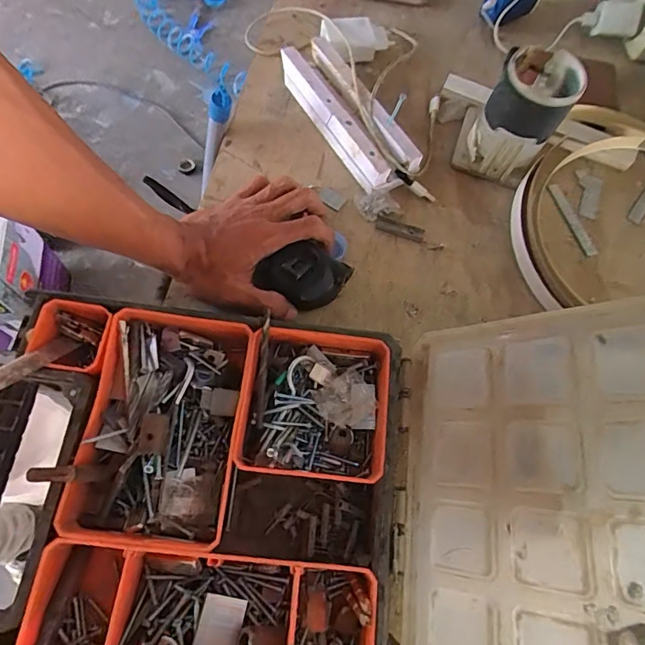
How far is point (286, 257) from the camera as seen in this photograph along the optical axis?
405mm

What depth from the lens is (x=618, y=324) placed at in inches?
11.16

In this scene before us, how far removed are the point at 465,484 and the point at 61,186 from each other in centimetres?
32.4

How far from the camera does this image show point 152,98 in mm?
1597

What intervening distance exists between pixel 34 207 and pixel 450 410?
30.6 centimetres

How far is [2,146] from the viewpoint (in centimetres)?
24.8

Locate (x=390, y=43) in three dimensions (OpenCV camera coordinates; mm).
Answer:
(76, -315, 526)

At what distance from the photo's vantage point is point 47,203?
28.3 cm

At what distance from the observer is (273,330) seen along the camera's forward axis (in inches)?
14.63

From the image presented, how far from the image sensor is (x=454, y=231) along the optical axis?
1.544 ft

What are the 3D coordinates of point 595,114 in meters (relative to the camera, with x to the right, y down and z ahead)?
(0.290, -0.220, 0.495)

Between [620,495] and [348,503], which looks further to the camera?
[348,503]

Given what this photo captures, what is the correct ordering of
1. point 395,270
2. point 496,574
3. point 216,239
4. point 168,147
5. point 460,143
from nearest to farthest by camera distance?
point 496,574
point 216,239
point 395,270
point 460,143
point 168,147

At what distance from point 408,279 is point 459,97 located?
0.219 m

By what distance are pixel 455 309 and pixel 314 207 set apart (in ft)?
0.530

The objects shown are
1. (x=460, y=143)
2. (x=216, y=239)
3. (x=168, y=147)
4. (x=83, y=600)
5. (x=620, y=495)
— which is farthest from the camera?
(x=168, y=147)

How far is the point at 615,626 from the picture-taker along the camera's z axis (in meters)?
0.247

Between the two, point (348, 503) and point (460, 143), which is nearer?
point (348, 503)

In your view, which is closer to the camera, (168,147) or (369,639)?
(369,639)

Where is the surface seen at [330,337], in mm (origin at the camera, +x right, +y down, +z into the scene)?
(6, 12, 372)

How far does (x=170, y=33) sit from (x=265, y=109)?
1.412 meters

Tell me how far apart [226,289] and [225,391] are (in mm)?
90

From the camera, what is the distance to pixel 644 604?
23.9cm
